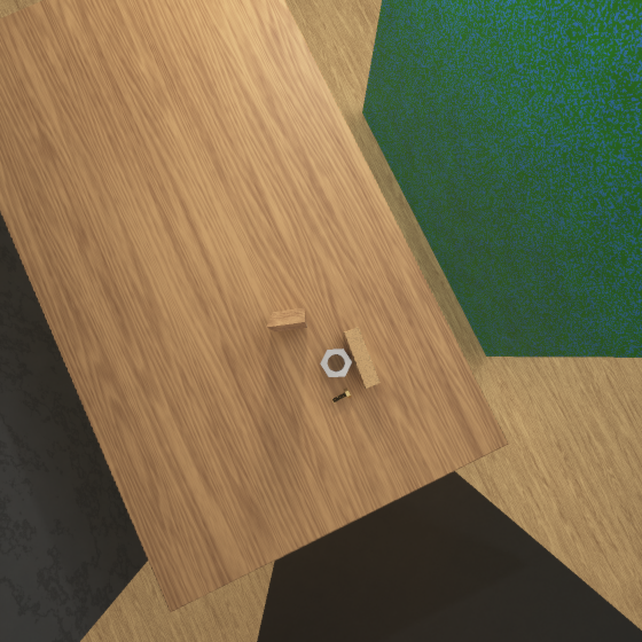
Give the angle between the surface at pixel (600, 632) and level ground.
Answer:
90 degrees
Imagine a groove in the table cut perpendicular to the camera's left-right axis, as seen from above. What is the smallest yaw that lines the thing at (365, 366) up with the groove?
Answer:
23 degrees
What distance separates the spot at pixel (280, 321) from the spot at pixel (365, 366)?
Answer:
13.3 cm
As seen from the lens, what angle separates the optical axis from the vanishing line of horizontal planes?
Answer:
85 degrees
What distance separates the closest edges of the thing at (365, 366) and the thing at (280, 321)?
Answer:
5.2 cm
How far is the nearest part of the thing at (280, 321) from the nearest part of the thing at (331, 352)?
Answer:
4.3 cm
